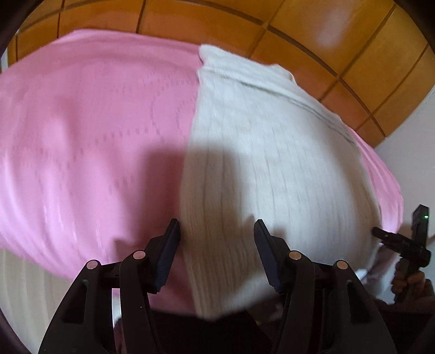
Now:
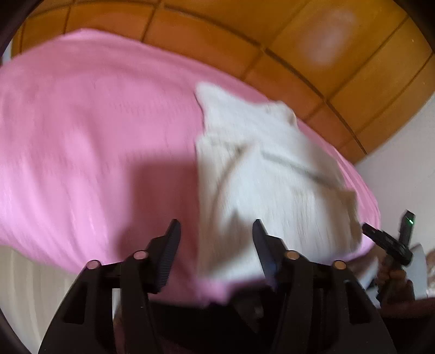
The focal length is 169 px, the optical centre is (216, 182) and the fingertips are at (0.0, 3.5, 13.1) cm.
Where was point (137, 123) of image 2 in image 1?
[121, 102]
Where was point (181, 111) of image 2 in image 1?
[173, 84]
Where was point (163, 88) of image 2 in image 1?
[154, 66]
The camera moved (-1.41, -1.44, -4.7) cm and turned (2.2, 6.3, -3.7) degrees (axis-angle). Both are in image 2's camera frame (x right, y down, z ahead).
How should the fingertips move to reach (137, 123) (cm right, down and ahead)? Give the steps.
In image 1: (121, 102)
Lens distortion: too large to triangulate
Estimated depth: about 18.0 cm
Right of the camera: about -9.6 cm
Down from the camera: about -7.2 cm
Offset = (right, down, depth) - fingertips = (-9.6, -7.2, 18.0) - (0.0, 3.5, 13.1) = (-9.6, -10.7, 4.9) cm
If I closed now, would that point be between the fingertips? no
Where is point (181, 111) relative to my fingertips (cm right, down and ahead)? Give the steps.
In image 1: (173, 84)
Lens distortion: too large to triangulate
Estimated depth: about 23.2 cm
Right of the camera: about -5.2 cm
Down from the camera: about -10.5 cm
Offset = (right, down, depth) - fingertips = (-5.2, -10.5, 23.2) - (0.0, 3.5, 13.1) = (-5.2, -14.0, 10.1) cm
If I closed now, would that point be between the fingertips? no
